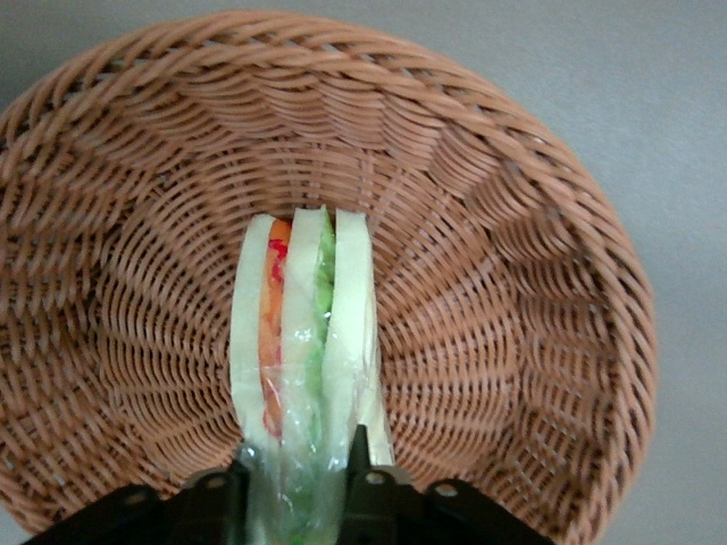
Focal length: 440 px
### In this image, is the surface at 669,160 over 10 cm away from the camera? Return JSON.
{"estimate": true}

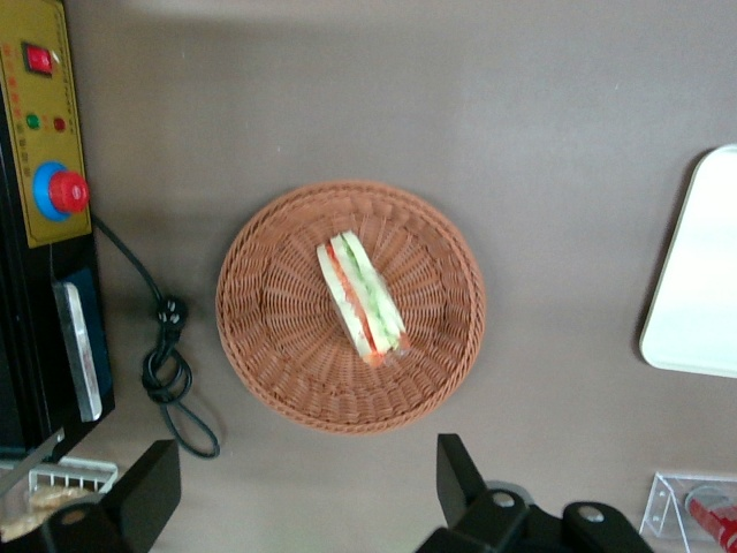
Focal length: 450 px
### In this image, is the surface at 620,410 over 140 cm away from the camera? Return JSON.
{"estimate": false}

